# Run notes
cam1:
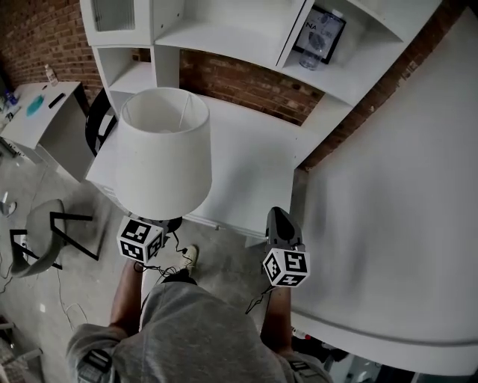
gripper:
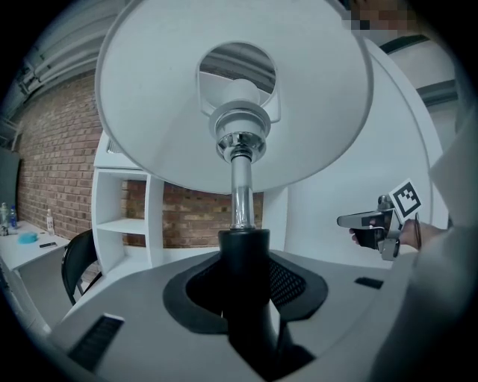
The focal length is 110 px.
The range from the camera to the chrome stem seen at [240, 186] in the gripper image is 0.090m.
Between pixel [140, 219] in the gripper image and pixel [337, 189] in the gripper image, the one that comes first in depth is pixel [140, 219] in the gripper image.
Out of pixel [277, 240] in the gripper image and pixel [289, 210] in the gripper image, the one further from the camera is pixel [289, 210] in the gripper image.
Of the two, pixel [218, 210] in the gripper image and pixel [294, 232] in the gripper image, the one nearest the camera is pixel [218, 210] in the gripper image.
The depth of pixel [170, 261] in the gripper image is 0.566m.
